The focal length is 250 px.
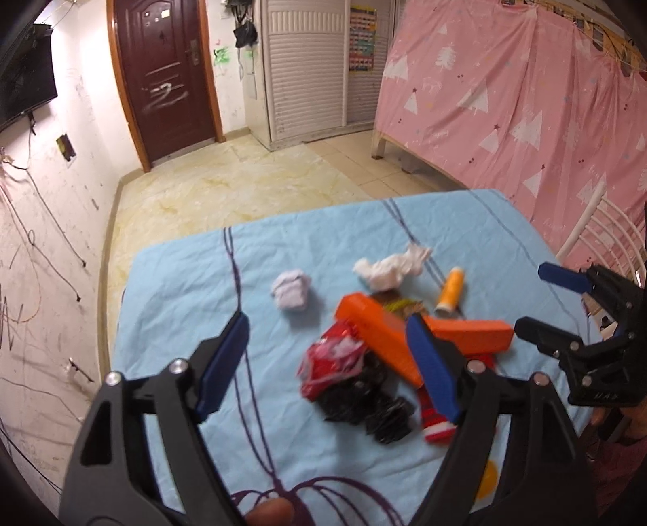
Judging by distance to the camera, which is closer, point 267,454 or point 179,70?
point 267,454

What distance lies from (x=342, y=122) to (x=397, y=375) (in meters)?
2.423

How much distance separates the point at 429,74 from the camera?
1166mm

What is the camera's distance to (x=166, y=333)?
193mm

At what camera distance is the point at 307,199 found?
155.1 centimetres

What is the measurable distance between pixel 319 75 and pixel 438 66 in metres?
1.021

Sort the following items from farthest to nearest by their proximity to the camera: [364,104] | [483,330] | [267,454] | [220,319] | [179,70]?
[364,104]
[179,70]
[220,319]
[483,330]
[267,454]

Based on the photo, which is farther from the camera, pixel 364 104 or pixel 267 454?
pixel 364 104

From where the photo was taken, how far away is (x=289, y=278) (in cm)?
21.0

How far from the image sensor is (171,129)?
5.988 ft

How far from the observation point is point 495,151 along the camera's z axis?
41.96 inches

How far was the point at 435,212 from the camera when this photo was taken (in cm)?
31.7

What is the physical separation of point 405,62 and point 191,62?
1.824 m

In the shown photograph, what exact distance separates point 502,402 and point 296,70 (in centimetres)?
216.4

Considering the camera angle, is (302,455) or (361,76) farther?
(361,76)

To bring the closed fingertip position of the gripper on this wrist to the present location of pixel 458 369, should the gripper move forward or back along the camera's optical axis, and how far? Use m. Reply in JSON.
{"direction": "back", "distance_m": 0.059}

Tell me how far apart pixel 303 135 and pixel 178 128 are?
1.249m

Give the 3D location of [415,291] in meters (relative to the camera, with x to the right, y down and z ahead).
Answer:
(0.088, 0.035, 0.234)

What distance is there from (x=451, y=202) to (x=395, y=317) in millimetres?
232

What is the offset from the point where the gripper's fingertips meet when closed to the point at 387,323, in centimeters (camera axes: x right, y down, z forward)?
(4.5, 1.5, 4.5)

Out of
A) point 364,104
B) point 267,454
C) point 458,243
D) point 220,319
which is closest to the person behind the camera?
point 267,454

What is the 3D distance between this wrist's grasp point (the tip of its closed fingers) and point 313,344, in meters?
0.031

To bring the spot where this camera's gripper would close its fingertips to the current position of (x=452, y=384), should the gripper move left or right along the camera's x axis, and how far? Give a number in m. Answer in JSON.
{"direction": "right", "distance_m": 0.041}

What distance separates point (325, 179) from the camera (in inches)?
67.09

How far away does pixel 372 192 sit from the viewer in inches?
63.78

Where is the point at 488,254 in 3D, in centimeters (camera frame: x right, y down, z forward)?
(20.3, -0.1, 26.8)

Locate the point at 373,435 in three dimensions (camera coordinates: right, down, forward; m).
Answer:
(0.033, 0.131, 0.146)
